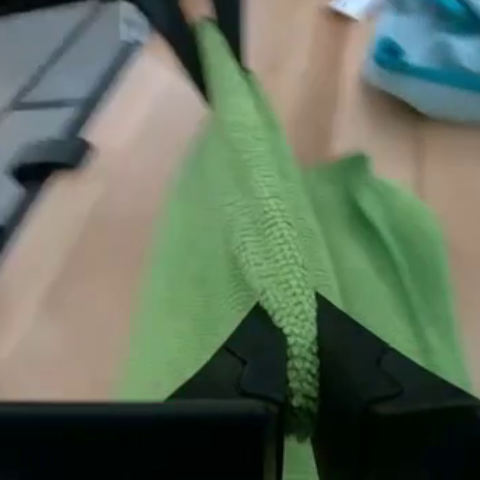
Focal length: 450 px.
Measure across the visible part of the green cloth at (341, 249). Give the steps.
Real size ~ 14.2 cm
Edges: (166, 211), (447, 272)
Apparent size = sqrt((447 - 166)**2 + (272 - 211)**2) = 288 px
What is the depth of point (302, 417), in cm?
8.0
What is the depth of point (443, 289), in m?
0.18
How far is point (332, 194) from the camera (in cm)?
22.5
